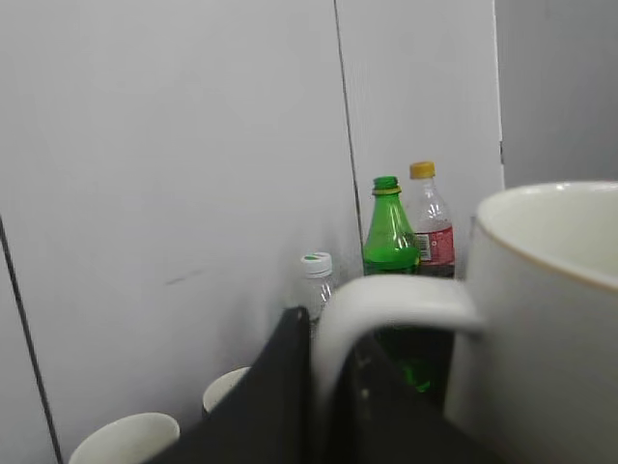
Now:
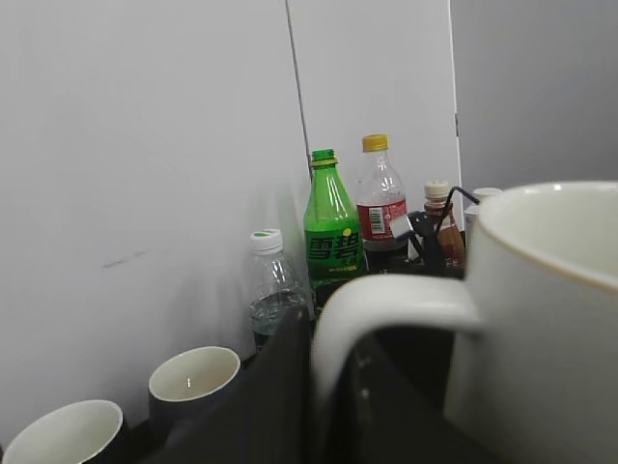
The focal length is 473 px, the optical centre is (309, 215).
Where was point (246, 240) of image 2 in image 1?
[296, 262]
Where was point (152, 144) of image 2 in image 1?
[211, 170]
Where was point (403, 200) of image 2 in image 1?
[449, 228]
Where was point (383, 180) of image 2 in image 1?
[430, 207]
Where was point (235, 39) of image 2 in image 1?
[290, 71]
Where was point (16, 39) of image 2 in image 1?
[97, 73]
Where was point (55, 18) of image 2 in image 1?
[131, 55]
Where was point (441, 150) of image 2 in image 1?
[487, 177]
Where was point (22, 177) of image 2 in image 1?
[97, 199]
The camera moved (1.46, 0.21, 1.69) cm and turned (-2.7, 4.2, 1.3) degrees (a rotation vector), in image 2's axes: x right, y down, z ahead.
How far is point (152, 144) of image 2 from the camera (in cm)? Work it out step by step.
Same point in image 1: (211, 170)
Lens distortion: small
Without the rotation = (211, 170) rotated by (2.7, -4.2, -1.3) degrees = (172, 149)
Parallax in x = 172 - 152 = 20 px
Pixels from centre = 172 - 309 = -137 px
Depth = (focal length * move right - pixels from centre * move ahead) / parallax = (473 * 1.46 - (-137) * 1.69) / 20 = (690.58 - (-231.53)) / 20 = 922.11 / 20 = 46.1 cm
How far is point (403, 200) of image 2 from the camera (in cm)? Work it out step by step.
Same point in image 1: (449, 228)
Lens distortion: small
Without the rotation = (449, 228) rotated by (2.7, -4.2, -1.3) degrees = (412, 203)
Parallax in x = 412 - 403 = 9 px, too small to triangulate
Estimated depth ~ 58.3 cm
